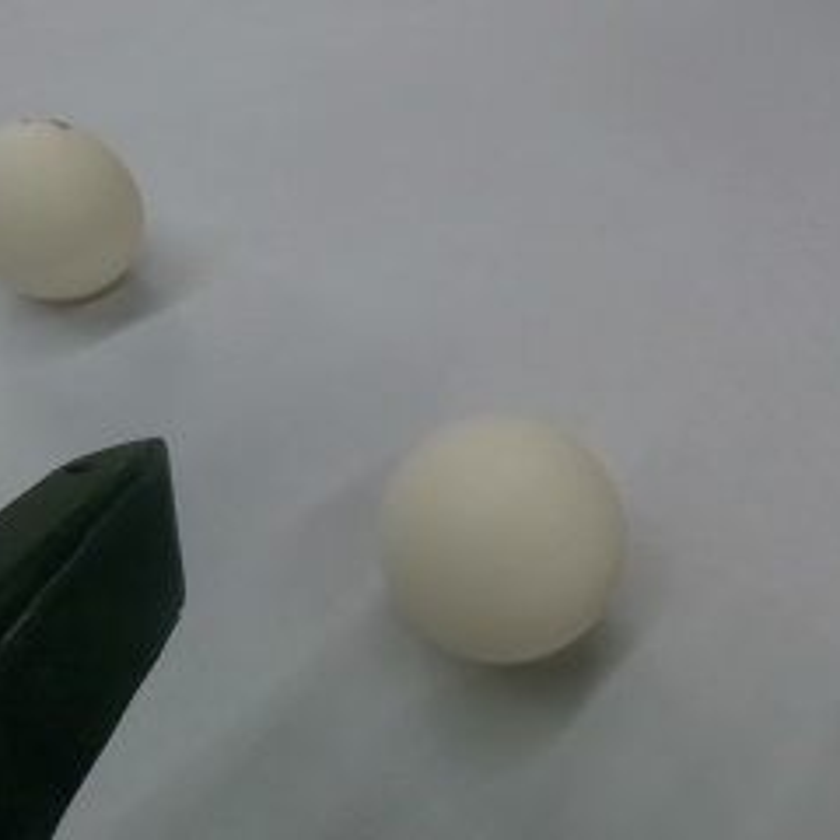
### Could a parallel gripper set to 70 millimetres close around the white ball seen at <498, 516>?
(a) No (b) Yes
b

